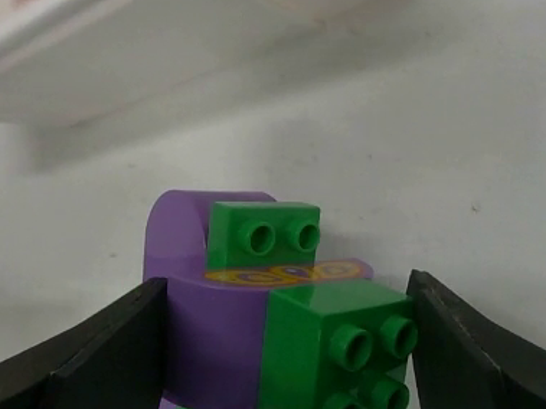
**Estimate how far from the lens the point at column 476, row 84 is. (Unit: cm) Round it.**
19

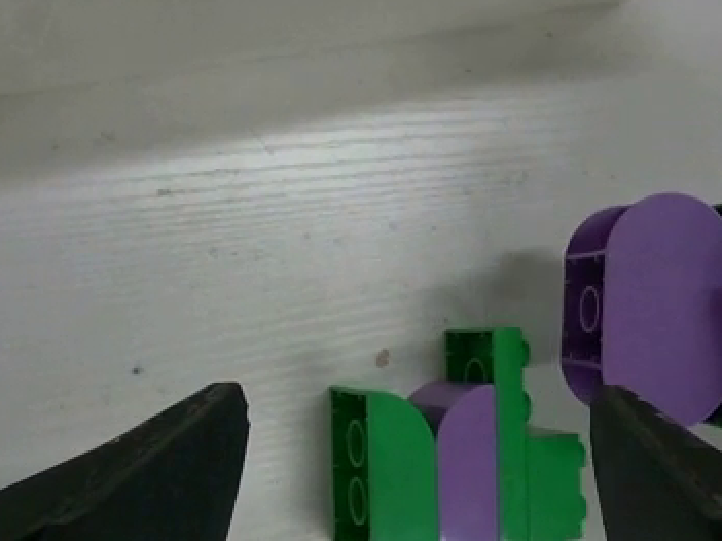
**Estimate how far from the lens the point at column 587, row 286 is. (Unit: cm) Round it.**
21

